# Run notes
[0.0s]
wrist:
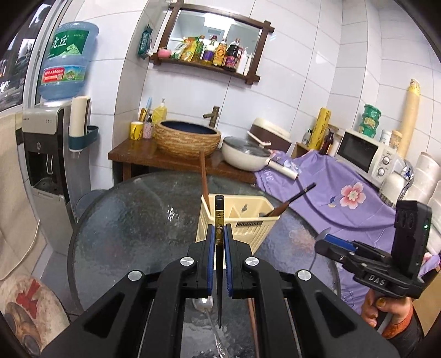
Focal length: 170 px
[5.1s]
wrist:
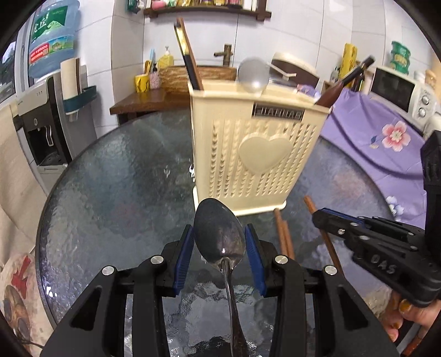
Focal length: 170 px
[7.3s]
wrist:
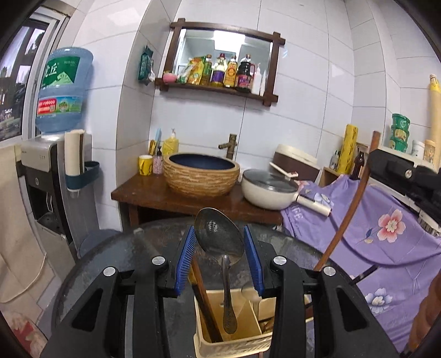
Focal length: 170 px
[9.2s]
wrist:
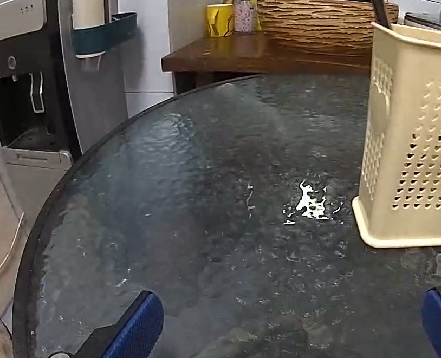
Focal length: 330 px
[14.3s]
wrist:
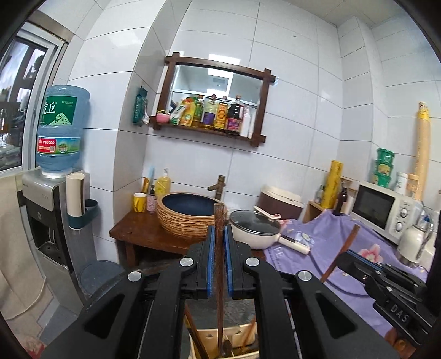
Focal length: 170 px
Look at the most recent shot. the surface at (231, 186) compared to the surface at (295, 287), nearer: The surface at (295, 287).
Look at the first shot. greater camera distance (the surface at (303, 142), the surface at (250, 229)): The surface at (303, 142).
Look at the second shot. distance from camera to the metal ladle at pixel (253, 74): 0.152 meters.
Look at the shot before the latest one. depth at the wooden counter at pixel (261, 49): 0.809 meters.
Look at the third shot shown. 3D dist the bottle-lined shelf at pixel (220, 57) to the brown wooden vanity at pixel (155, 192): 0.855 meters.
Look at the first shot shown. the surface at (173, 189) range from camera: 0.586 meters.
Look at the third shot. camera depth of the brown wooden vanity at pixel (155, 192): 0.736 meters.
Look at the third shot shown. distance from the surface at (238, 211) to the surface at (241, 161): 0.473 meters.
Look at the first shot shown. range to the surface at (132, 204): 0.451 meters.
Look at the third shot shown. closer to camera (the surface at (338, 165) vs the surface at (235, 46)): The surface at (235, 46).
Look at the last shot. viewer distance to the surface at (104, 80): 0.577 meters.
